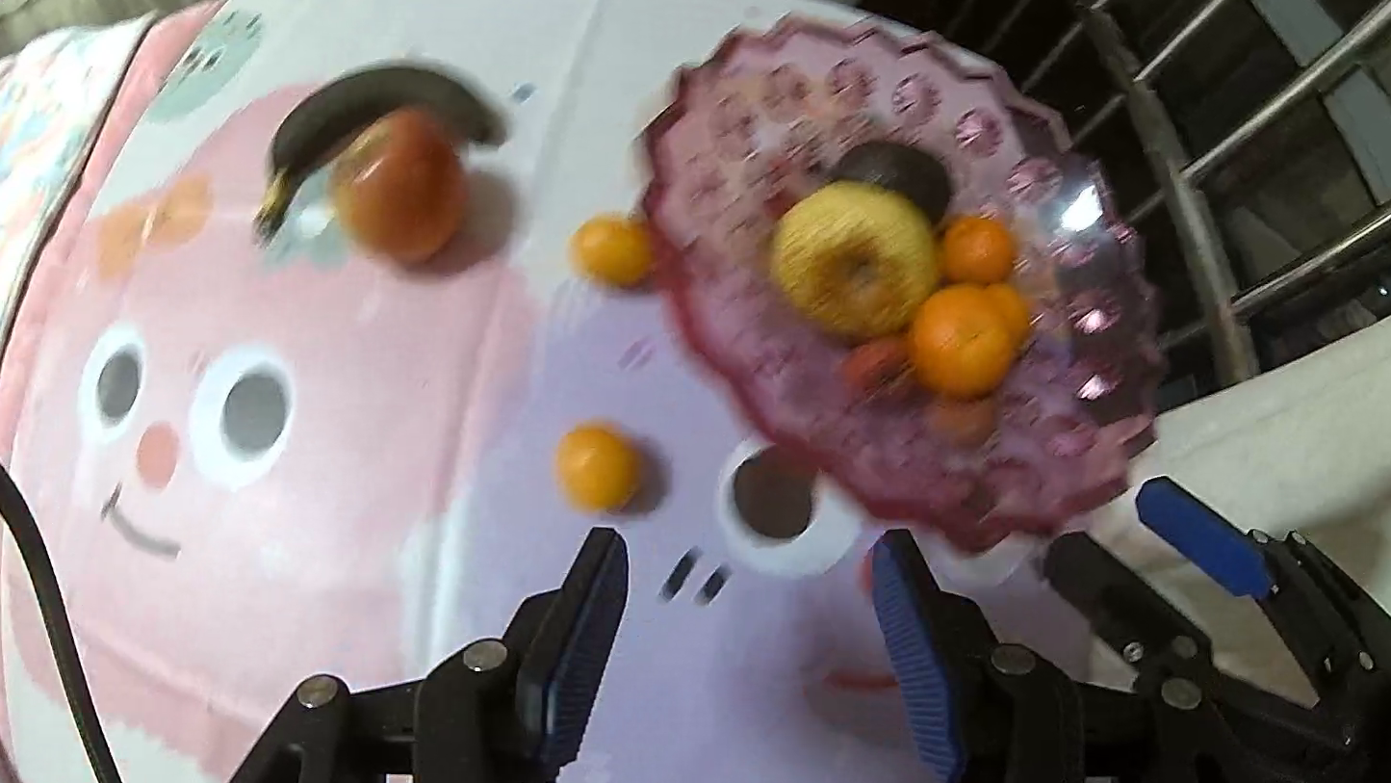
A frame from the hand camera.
The dark banana at x=376, y=89 or the cartoon-printed cloth at x=294, y=561, farther from camera?
dark banana

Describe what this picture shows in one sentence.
Black grippers with blue pads reach over a cartoon-printed cloth holding a dark banana, a red apple-like fruit, two small orange fruits and a translucent pink dish with more fruit in it.

Quick one: is the yellow apple at x=857, y=258 under 4 centimetres wide? Yes or no?
no

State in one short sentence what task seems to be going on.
The grippers seem to be moving fruit between the cloth and the pink dish.

